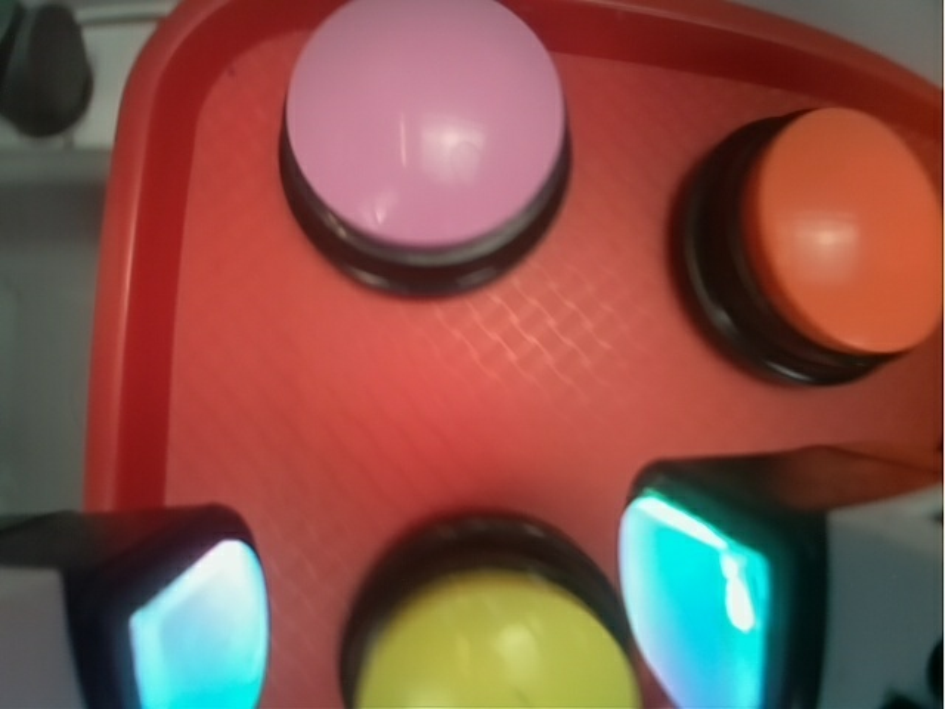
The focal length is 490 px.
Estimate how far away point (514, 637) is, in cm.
11.1
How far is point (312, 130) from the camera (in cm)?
11.9
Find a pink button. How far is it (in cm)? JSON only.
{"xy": [424, 104], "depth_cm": 11.7}
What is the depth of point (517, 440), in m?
0.150
